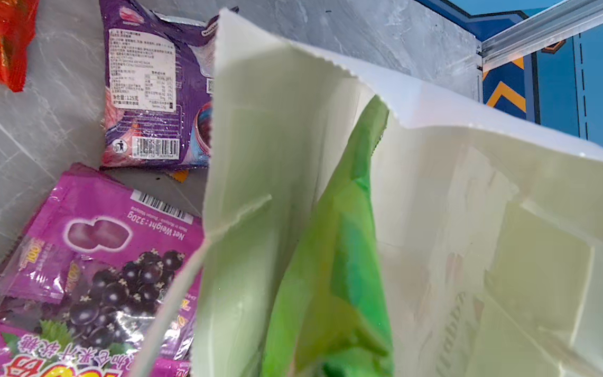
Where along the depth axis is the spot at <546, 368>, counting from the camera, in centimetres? 10.6 cm
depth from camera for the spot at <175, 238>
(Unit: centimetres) 30.2 cm
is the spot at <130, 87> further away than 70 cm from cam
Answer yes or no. no
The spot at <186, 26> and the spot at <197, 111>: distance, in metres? 0.093 m
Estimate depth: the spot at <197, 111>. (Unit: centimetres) 34.0 cm
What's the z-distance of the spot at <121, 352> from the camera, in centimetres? 27.6 cm
